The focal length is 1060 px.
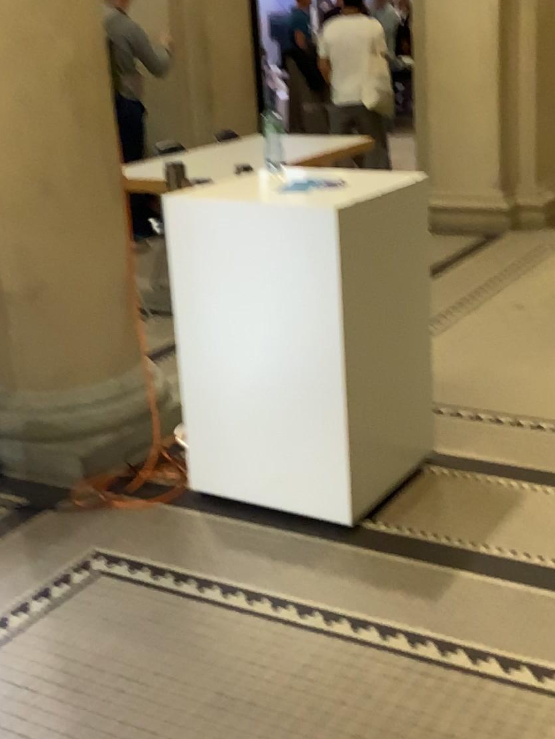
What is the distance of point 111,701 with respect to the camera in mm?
2517

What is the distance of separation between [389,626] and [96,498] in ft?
4.07

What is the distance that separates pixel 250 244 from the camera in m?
3.07

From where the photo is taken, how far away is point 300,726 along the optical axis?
2.38 m

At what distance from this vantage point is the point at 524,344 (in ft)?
15.5

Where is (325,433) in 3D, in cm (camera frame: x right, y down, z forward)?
(14, 19, 314)

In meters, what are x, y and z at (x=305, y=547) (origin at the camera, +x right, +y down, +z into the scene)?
(0.08, 0.52, 3.14)

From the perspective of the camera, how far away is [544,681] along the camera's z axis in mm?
2447

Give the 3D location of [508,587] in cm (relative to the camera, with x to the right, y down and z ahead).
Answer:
(62, 58, 282)

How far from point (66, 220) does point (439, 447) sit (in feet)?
4.98

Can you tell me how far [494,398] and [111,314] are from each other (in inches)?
59.3

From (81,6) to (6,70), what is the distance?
0.33m

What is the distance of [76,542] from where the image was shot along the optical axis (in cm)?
328

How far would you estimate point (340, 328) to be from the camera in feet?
9.85

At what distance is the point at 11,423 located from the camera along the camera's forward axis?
3.80 meters

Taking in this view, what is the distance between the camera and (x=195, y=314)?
128 inches
